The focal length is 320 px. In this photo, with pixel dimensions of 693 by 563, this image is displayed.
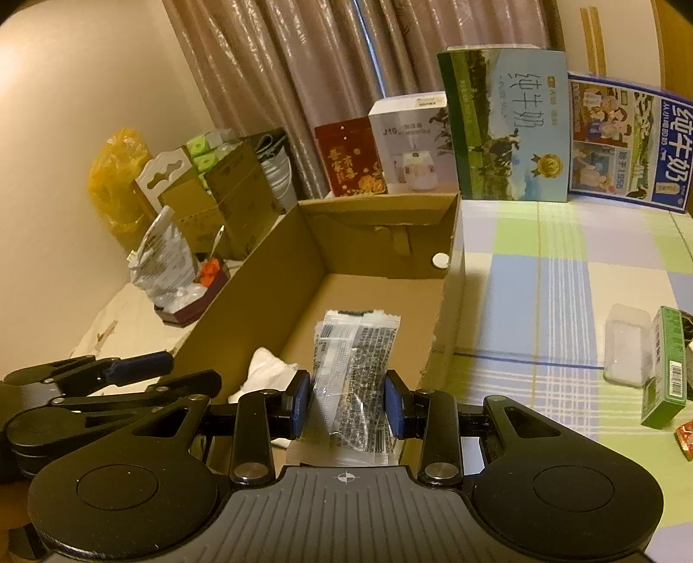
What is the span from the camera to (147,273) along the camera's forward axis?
0.981 m

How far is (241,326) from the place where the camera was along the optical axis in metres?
0.339

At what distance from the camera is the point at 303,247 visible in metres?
0.436

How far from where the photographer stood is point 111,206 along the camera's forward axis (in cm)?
113.9

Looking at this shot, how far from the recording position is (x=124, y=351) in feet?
3.288

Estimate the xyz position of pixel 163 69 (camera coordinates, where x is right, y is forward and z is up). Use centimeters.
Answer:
(-102.2, 127.0, 130.8)

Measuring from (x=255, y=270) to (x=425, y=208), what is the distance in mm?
204

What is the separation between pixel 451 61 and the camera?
1.194 ft

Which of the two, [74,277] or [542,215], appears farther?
[74,277]

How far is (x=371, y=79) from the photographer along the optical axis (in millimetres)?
1187

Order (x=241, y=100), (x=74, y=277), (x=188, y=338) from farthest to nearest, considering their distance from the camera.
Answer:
(x=241, y=100) → (x=74, y=277) → (x=188, y=338)

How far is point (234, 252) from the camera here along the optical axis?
46.38 inches

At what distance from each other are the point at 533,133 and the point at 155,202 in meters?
1.344

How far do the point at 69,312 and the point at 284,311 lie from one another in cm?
142.0

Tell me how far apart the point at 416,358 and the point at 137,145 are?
151.5 centimetres

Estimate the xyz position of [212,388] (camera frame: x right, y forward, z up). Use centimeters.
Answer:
(-8.8, 19.9, -5.9)

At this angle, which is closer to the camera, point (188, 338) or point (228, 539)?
point (228, 539)

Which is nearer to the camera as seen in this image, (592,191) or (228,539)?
(228,539)

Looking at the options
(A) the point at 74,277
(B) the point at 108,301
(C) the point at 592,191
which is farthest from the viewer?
(B) the point at 108,301

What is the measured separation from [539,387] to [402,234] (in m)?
0.237

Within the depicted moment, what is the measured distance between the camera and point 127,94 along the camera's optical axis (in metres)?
1.138

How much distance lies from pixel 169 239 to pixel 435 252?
0.963 meters

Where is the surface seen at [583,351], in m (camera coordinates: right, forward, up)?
(0.262, 0.284, -0.056)
